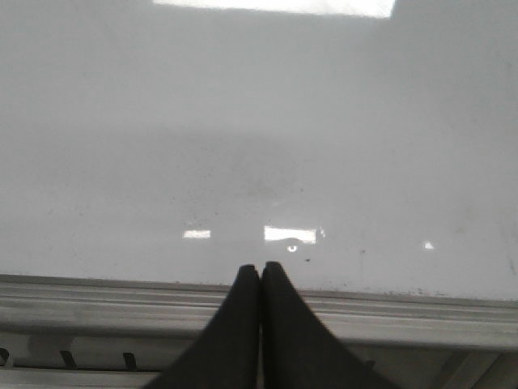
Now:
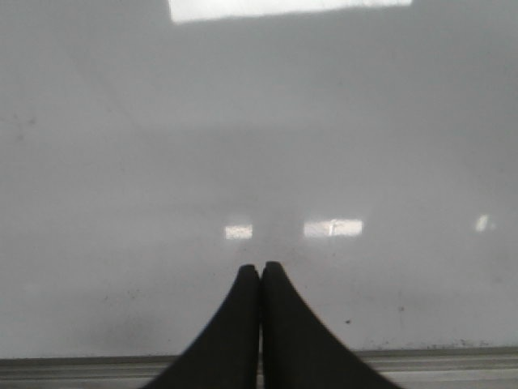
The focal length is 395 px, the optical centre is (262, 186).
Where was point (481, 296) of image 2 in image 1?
[441, 252]
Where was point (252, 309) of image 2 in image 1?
on the gripper
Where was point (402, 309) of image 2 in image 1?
[364, 255]
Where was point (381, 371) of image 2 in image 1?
[336, 308]
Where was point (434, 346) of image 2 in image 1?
[390, 292]
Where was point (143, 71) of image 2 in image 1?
out of view
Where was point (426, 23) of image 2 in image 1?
out of view
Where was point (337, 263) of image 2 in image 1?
[306, 201]
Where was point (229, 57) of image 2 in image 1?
out of view
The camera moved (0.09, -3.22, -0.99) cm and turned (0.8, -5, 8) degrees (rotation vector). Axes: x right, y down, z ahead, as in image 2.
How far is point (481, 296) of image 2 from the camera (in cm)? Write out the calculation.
In image 1: (441, 252)
Lens distortion: small
With the camera's turn undone = (441, 252) rotated by (-0.8, 5, -8) degrees = (493, 232)
Disparity in y = 232 − 296 = -64 px
Pixels from centre = 232 − 186 = 46 px
Depth = (focal length × move down − pixels from centre × move ahead) / disparity = (395 × (-3.22) − 46 × (-0.99)) / (-64) = (-1271.9 − (-45.54)) / (-64) = -1226.36 / (-64) = 19.2 cm
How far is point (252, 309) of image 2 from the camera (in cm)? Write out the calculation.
In image 1: it moves with the camera, so can't triangulate
Depth by eye ≈ 8.7 cm
